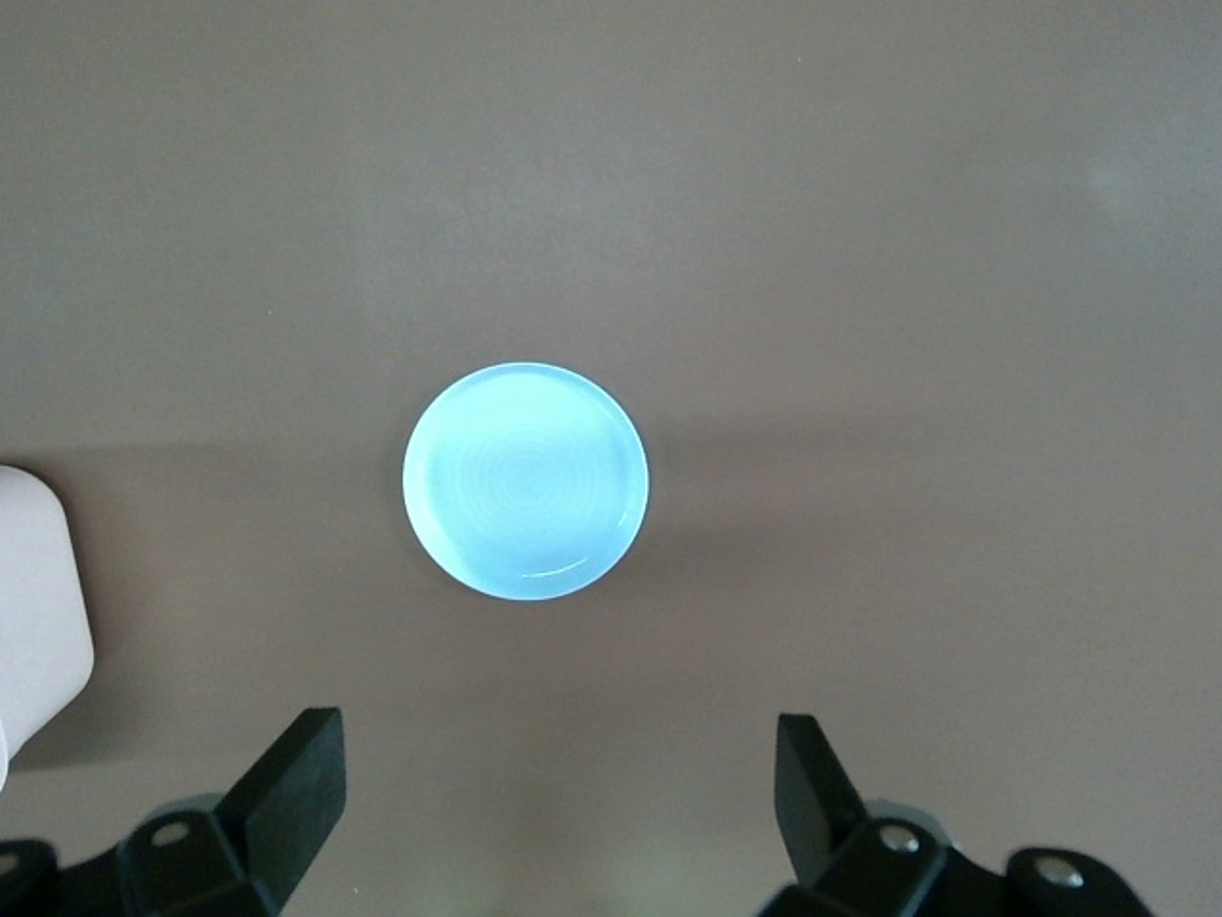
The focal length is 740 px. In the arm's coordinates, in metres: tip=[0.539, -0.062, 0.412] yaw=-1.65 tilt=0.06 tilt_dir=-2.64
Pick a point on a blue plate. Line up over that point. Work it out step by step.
Blue plate: at (524, 463)
Spot straight below the gripper: (578, 449)
Error right in the picture ≈ -0.042 m
Error up in the picture ≈ -0.010 m
Picture right, in the arm's axes = (cos(yaw), sin(yaw)) = (cos(-1.65), sin(-1.65)) = (-0.079, -0.997)
Picture up, in the arm's axes = (-sin(yaw), cos(yaw)) = (0.997, -0.079)
Move = error right × picture right + error up × picture up = -0.042 × (-0.079, -0.997) + (-0.010) × (0.997, -0.079) = (-0.007, 0.043) m
Target = tip + move = (0.539, -0.062) + (-0.007, 0.043) = (0.532, -0.019) m
Distance to move = √((-0.007)² + 0.043²) = 0.044 m
Lined up to begin with (within 0.02 m)? 0.044 ≥ 0.02, so no
